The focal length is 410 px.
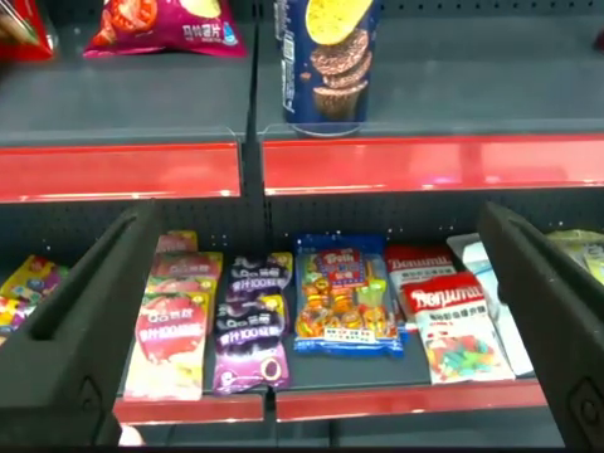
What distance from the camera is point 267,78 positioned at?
1.222 ft

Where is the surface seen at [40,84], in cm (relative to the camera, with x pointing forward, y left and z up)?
(37.8, 24.3, 13.2)

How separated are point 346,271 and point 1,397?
2.120ft

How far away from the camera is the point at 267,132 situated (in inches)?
11.71

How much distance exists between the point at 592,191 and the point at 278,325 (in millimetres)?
637

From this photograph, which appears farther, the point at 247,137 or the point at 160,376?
the point at 160,376

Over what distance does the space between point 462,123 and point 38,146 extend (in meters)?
0.314

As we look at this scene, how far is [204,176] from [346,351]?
0.403m

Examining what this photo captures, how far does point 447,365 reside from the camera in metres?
0.608

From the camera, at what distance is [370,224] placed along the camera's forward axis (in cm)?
78.0

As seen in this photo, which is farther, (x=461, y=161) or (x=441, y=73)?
(x=441, y=73)

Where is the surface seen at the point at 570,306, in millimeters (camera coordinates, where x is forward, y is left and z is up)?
(88, -57, -17)

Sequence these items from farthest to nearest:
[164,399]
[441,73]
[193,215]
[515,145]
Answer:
1. [193,215]
2. [164,399]
3. [441,73]
4. [515,145]

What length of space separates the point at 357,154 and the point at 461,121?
0.279 feet

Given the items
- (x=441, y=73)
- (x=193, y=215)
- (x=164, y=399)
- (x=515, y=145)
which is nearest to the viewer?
(x=515, y=145)

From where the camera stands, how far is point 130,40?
0.419m

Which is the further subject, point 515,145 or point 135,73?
point 135,73

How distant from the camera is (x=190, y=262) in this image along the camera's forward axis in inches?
28.35

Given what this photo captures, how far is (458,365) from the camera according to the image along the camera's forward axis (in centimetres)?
60.7

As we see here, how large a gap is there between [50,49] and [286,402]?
1.735 ft

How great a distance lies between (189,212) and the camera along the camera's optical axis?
2.421ft

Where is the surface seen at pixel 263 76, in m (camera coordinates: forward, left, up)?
(0.378, 0.035, 0.137)

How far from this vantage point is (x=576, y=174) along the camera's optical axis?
1.042 ft
